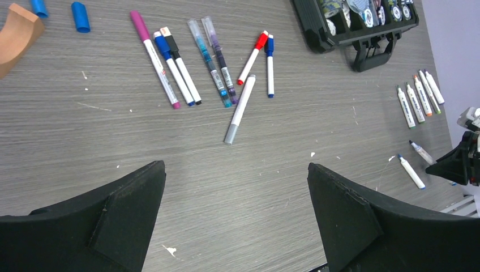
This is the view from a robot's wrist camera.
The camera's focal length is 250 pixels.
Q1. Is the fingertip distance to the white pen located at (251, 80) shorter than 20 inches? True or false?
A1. true

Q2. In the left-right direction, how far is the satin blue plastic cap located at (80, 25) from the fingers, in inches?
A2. 7 inches to the left

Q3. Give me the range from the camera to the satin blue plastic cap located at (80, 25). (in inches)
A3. approximately 11 inches

